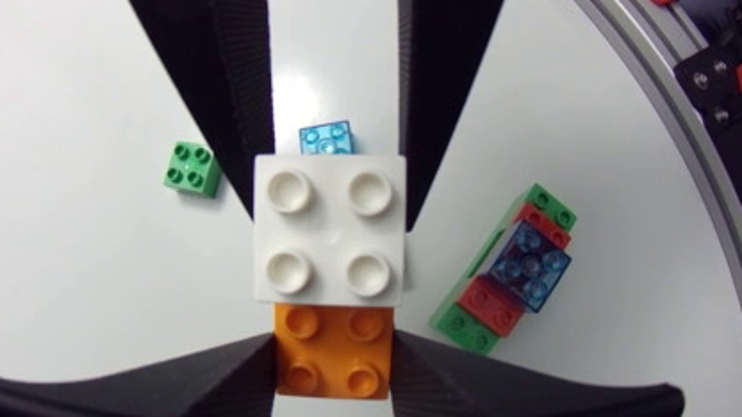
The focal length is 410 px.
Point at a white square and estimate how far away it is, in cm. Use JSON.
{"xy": [330, 198], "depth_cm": 8.1}
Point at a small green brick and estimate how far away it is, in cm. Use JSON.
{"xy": [191, 171], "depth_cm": 24.4}
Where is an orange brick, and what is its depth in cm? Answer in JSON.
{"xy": [334, 337], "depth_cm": 10.1}
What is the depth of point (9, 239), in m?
0.287
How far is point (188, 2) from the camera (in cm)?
6.2
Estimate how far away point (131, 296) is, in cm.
26.0
